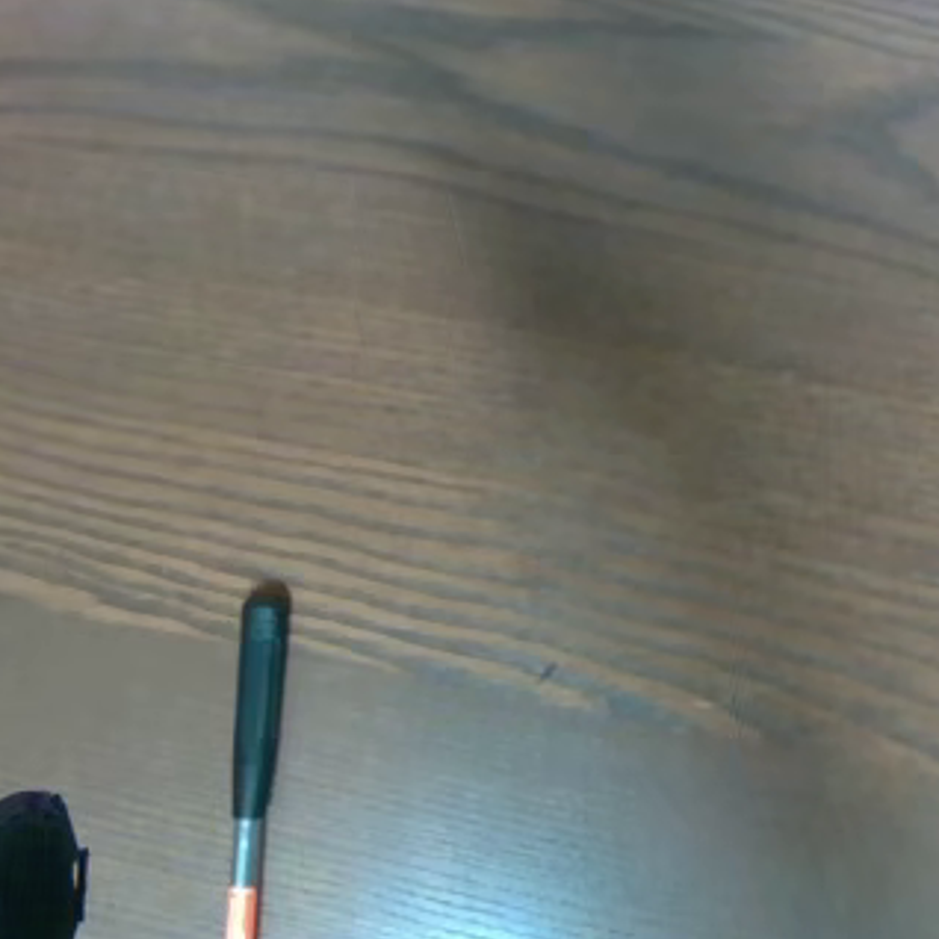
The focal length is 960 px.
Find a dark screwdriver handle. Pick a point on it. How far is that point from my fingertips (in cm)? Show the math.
Where the fingertips would meet: at (537, 854), depth ≈ 9.5 cm
Dark screwdriver handle: at (267, 603), depth ≈ 36.8 cm
Forward = object depth − fingertip depth = 36.8 − 9.5 = 27.3 cm
Right of the fingertips ≈ -10.7 cm
Down from the fingertips ≈ 0.0 cm
Total distance = √(forward² + right² + down²) = √(27.3² + (-10.7)² + 0.0²) = 29.3 cm
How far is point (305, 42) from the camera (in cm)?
41.2
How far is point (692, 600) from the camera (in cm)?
37.3
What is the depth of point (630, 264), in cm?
39.4
